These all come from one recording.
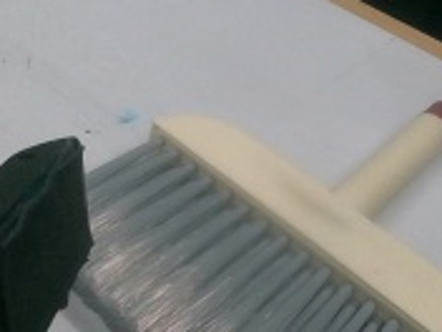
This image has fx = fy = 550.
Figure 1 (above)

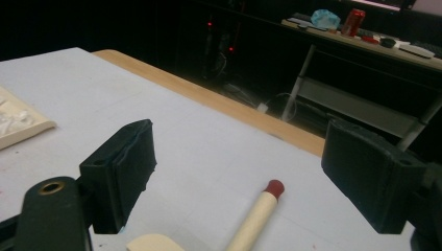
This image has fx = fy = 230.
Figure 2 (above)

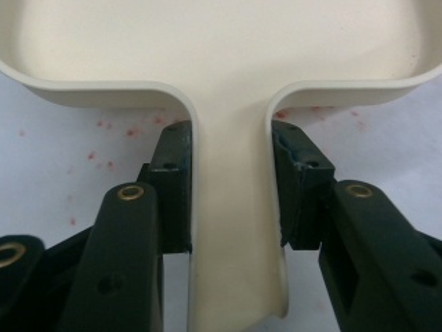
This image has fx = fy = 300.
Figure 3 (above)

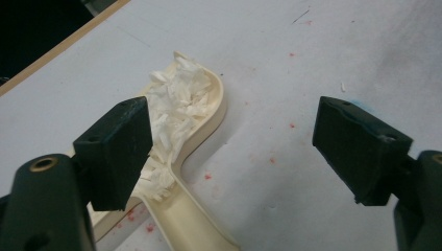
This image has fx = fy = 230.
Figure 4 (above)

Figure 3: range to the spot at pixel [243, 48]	11.1 centimetres
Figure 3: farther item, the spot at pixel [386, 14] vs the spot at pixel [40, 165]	the spot at pixel [40, 165]
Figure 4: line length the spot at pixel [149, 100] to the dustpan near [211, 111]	4.7 centimetres
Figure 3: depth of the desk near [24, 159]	15.1 centimetres
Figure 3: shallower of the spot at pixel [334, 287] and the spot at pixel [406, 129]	the spot at pixel [334, 287]
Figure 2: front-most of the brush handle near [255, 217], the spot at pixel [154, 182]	the brush handle near [255, 217]
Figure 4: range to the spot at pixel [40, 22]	139.2 centimetres
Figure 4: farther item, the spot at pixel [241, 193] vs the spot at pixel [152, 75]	the spot at pixel [152, 75]
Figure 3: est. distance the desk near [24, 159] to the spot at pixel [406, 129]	19.4 centimetres
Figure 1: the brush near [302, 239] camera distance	19.8 centimetres
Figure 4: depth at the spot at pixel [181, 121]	16.1 centimetres
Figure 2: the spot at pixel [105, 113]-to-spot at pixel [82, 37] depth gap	82.2 centimetres
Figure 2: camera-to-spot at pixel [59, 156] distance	29.1 centimetres
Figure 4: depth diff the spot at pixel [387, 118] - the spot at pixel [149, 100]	-2.6 centimetres
